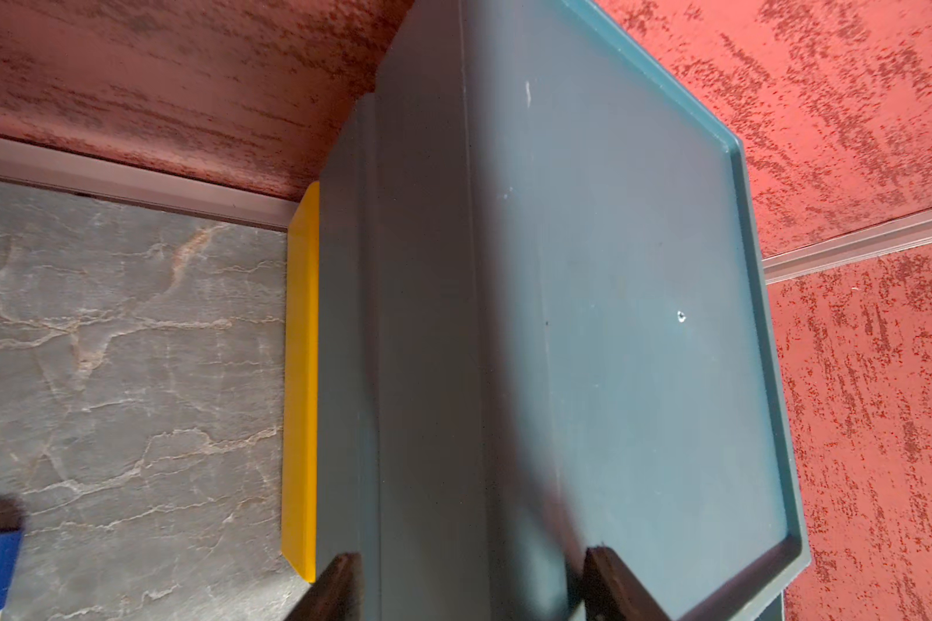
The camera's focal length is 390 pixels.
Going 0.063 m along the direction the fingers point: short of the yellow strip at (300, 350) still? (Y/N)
Y.
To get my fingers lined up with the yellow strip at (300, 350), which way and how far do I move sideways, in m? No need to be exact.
Left: 0.10 m.
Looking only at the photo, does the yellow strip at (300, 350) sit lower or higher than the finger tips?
Higher.
